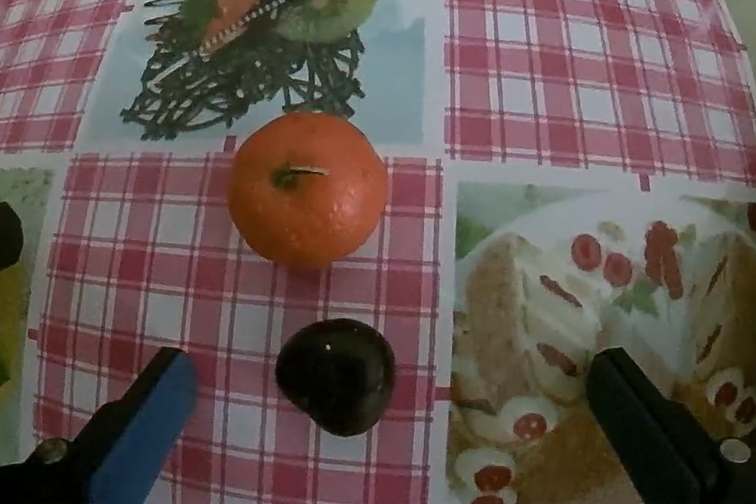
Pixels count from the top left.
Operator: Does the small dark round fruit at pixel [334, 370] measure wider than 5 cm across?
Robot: No
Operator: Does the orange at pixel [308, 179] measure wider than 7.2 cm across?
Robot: No
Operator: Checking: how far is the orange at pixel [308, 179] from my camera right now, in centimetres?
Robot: 9.6
